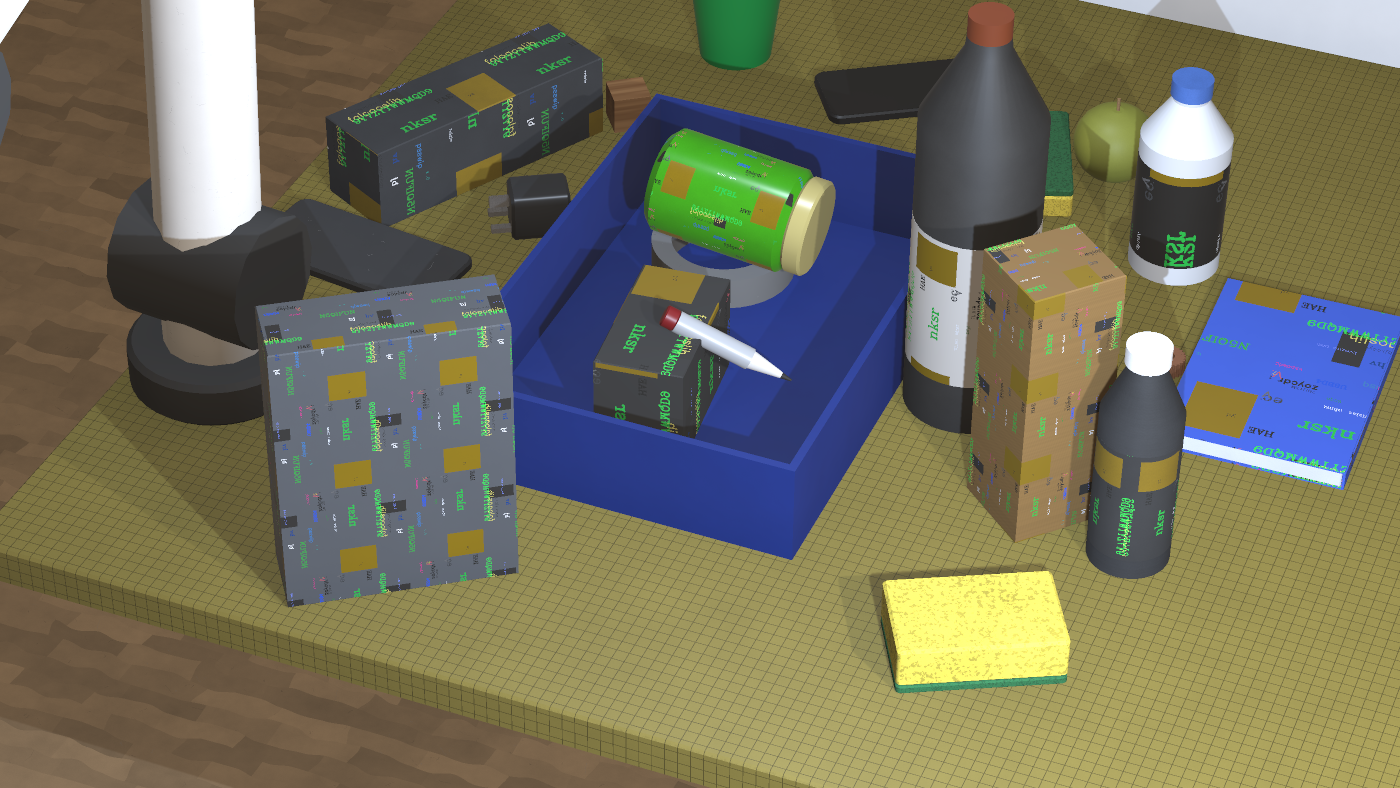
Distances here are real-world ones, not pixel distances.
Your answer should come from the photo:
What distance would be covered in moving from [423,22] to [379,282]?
2088 millimetres

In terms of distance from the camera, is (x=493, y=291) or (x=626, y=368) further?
(x=626, y=368)

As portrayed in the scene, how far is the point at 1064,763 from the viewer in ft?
7.068

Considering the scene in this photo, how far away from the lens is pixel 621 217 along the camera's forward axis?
2594 millimetres

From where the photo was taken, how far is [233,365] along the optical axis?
241.1 centimetres

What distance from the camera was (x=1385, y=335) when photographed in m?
2.484

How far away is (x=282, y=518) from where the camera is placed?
2.218m

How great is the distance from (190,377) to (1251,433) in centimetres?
72.9

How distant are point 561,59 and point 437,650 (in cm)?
60.7

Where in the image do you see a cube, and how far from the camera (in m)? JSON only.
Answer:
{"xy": [625, 102], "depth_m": 2.695}

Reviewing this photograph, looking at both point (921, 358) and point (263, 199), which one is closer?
point (921, 358)

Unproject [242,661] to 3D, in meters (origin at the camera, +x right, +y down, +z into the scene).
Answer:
(-0.470, 0.275, 3.588)

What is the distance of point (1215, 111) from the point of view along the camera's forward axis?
2497mm

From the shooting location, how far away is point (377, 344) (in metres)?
2.154

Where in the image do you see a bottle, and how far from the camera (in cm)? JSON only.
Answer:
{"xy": [1137, 463], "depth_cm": 223.4}

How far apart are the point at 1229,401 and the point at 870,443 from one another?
0.827 ft

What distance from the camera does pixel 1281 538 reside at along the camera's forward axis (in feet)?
7.636

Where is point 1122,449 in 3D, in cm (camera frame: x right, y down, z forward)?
(27.0, 3.5, 223.2)

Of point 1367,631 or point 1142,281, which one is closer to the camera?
point 1367,631
